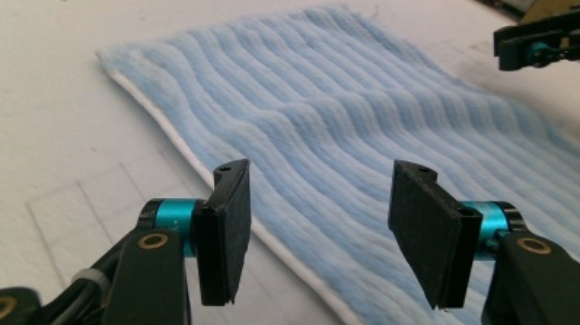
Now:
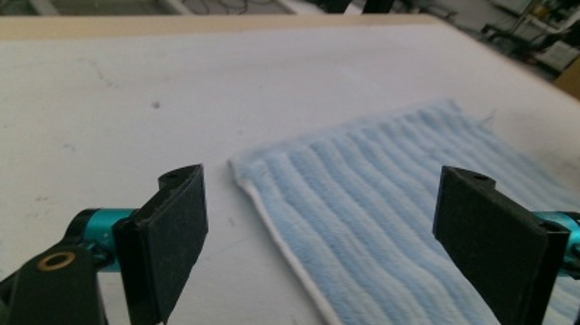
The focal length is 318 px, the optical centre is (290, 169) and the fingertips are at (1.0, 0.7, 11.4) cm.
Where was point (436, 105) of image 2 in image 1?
[325, 5]
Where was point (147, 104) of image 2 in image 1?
out of view
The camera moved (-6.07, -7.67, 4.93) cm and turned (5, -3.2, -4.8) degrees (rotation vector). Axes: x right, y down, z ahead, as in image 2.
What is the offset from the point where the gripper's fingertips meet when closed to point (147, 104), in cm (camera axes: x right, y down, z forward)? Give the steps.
In image 1: out of view, so can't triangulate
Estimated depth ≈ 20.9 cm
Right of the camera = (x - centre x) · depth / focal length = (147 - 290) · 20.9 / 318 = -9.4 cm
Down from the camera = (y - centre y) · depth / focal length = (104 - 169) · 20.9 / 318 = -4.3 cm
Offset = (right, down, depth) - fingertips = (-9.4, -4.3, 20.9) - (1.0, 0.7, 11.4) = (-10.4, -5.0, 9.5) cm
Is that point where the fingertips would close? no
